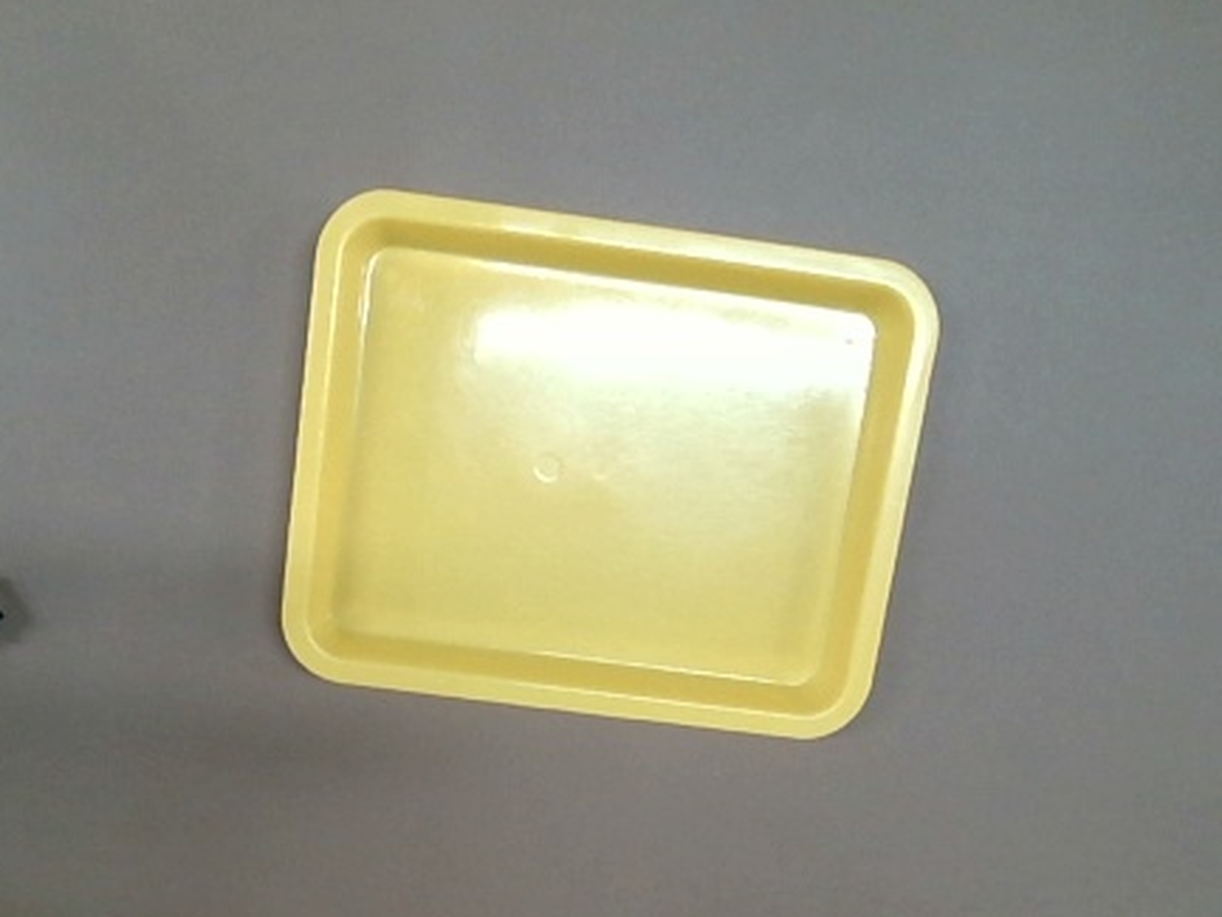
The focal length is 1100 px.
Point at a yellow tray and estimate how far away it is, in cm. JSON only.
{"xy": [611, 235], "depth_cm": 57.6}
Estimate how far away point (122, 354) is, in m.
0.60
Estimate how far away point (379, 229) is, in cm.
57.6
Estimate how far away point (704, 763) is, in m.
0.65
